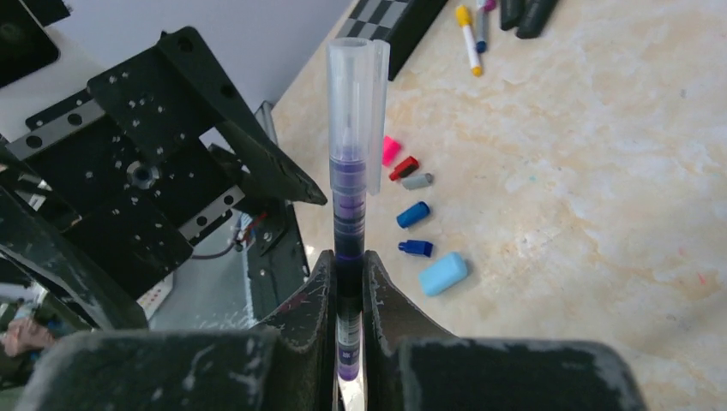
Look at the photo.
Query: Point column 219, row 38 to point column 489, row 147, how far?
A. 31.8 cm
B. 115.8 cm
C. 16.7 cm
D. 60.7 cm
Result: D. 60.7 cm
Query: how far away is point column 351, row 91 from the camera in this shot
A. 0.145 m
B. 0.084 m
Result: B. 0.084 m
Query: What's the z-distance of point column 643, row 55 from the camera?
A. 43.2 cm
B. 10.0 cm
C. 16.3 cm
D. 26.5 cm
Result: D. 26.5 cm
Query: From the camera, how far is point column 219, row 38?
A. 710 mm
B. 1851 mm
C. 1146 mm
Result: A. 710 mm
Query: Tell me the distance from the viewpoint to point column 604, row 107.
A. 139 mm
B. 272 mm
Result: B. 272 mm
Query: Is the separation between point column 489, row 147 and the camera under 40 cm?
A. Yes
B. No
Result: A. Yes
